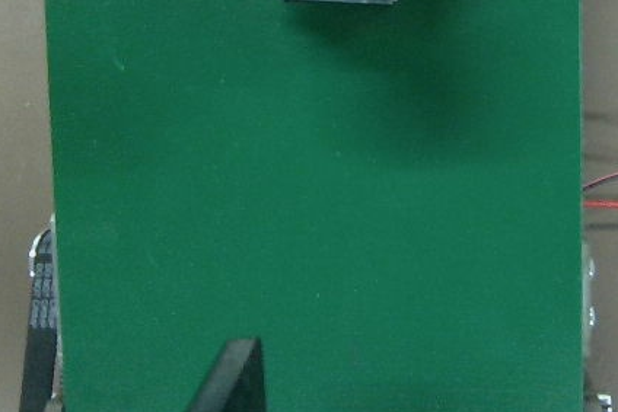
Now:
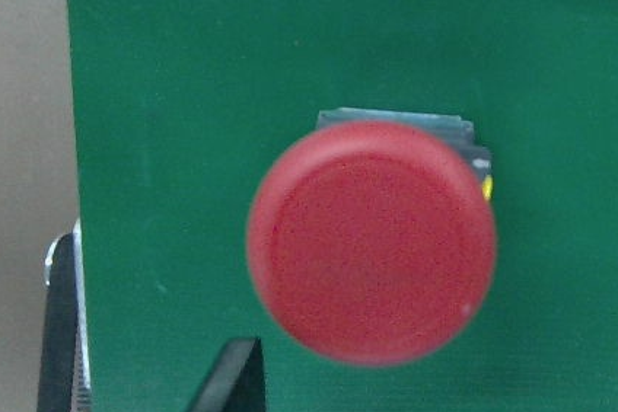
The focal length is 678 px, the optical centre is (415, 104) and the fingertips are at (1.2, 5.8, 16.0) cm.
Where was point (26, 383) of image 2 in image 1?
[15, 373]
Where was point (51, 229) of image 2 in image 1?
[39, 226]
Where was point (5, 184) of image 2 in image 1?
out of view
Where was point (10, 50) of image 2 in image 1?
[5, 59]
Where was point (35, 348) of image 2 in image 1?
[22, 340]
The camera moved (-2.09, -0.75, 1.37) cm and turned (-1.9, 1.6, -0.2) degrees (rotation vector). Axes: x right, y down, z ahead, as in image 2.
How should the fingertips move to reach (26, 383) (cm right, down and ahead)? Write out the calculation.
In image 1: (15, 373)
Lens distortion: small
With the camera's turn undone = (15, 373) rotated by (1.9, -1.6, 0.2) degrees = (-7, 350)
Parallax in x = -7 - 26 = -33 px
Pixels from centre = -7 - 415 = -422 px
Depth = (focal length · move right - pixels from centre · move ahead) / parallax = (678 · (-2.09) - (-422) · 1.37) / (-33) = (-1417.02 - (-578.14)) / (-33) = -838.88 / (-33) = 25.4 cm
Right of the camera = (x - centre x) · depth / focal length = (26 - 415) · 25.4 / 678 = -14.6 cm
Down from the camera = (y - centre y) · depth / focal length = (383 - 104) · 25.4 / 678 = 10.5 cm
From the fingertips = (right, down, depth) - fingertips = (-14.6, 10.5, 25.4) - (1.2, 5.8, 16.0) = (-15.8, 4.7, 9.4) cm
Would closing now pinch that exact spot? no
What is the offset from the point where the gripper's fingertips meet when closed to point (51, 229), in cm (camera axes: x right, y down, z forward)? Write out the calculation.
In image 1: (39, 226)
Lens distortion: small
With the camera's turn undone = (39, 226) rotated by (1.9, -1.6, 0.2) degrees = (16, 203)
Parallax in x = 16 - 51 = -35 px
Pixels from centre = 16 - 415 = -399 px
Depth = (focal length · move right - pixels from centre · move ahead) / parallax = (678 · (-2.09) - (-399) · 1.37) / (-35) = (-1417.02 - (-546.63)) / (-35) = -870.39 / (-35) = 24.9 cm
Right of the camera = (x - centre x) · depth / focal length = (51 - 415) · 24.9 / 678 = -13.4 cm
Down from the camera = (y - centre y) · depth / focal length = (229 - 104) · 24.9 / 678 = 4.6 cm
From the fingertips = (right, down, depth) - fingertips = (-13.4, 4.6, 24.9) - (1.2, 5.8, 16.0) = (-14.6, -1.2, 8.9) cm
Would closing now pinch that exact spot? no
